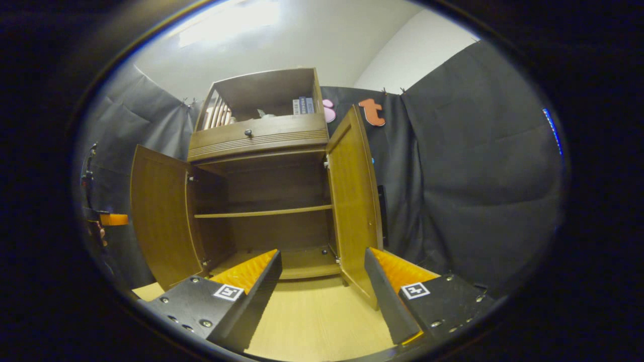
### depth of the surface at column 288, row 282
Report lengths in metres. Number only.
0.584

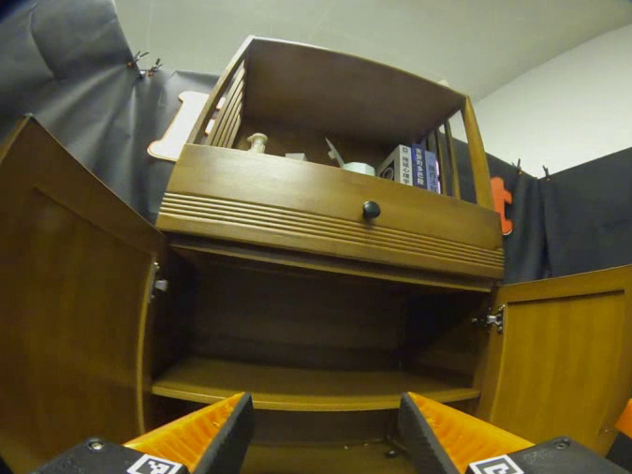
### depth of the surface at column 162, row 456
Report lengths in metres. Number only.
0.060

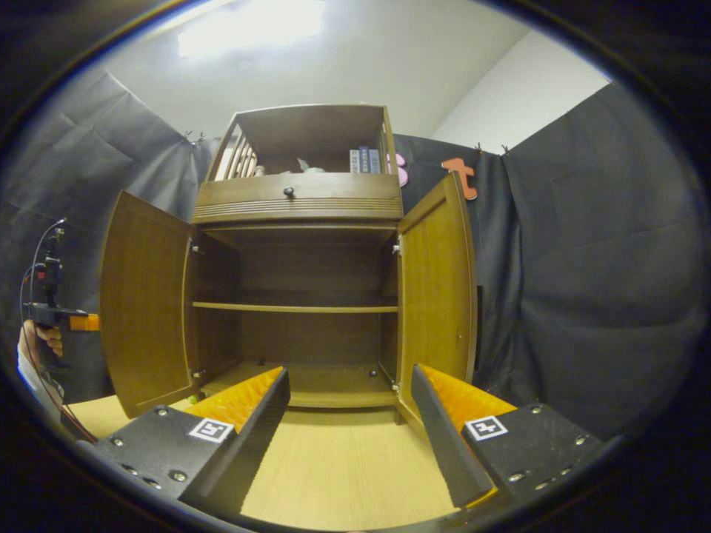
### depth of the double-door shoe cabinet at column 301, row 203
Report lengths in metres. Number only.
0.545

